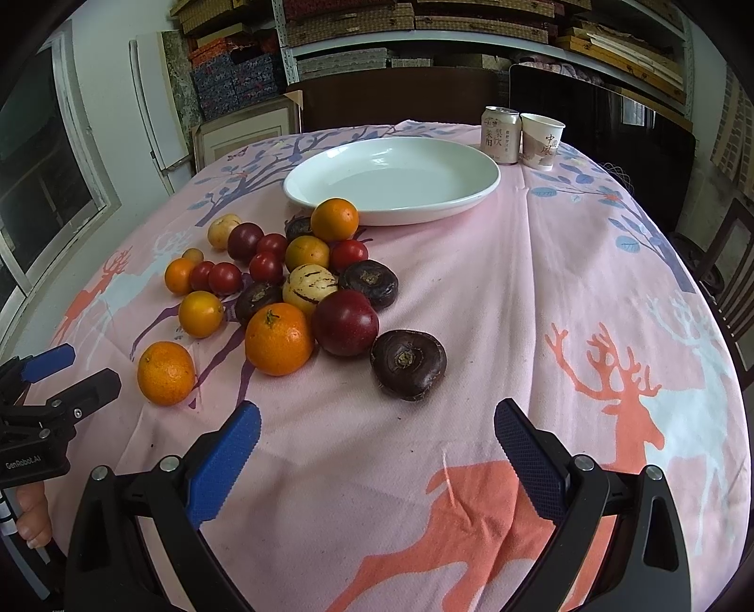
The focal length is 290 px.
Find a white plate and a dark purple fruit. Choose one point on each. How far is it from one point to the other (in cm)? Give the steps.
White plate: pixel (404, 179), depth ≈ 33.8 cm
Dark purple fruit: pixel (406, 360), depth ≈ 15.6 cm
Gap across the image ≈ 20.2 cm
Depth gap = 33.8 - 15.6 = 18.2 cm
Total distance = √(gap across the image² + depth gap²) = √(20.2² + 18.2²) = 27.2 cm
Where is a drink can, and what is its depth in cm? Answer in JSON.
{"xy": [501, 124], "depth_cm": 32.6}
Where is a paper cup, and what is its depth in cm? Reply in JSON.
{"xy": [543, 132], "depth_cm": 30.6}
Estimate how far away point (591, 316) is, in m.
0.179
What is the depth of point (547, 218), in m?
0.266
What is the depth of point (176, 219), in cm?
37.0
